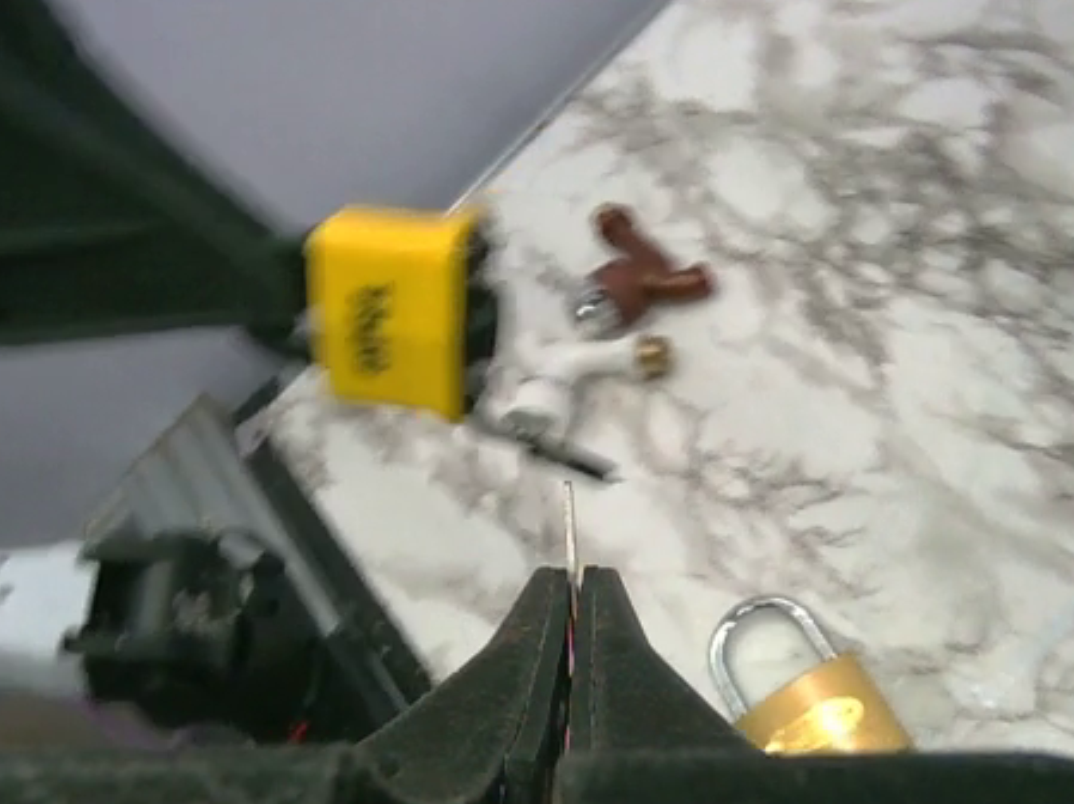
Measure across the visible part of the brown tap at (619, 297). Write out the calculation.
Physical size ≈ 6.8 cm
Edges: (593, 333), (657, 247)
Size in the image = √((657 − 593)² + (333 − 247)²) = 107 px
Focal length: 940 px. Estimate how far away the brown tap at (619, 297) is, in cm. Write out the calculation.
Depth = focal length × physical size / size in the image = 940 × 6.8 / 107 = 59.7 cm
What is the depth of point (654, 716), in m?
0.088
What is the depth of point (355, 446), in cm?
64.9
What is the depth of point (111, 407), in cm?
71.5
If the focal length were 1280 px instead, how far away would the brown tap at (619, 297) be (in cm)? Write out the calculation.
Depth = focal length × physical size / size in the image = 1280 × 6.8 / 107 = 81.3 cm
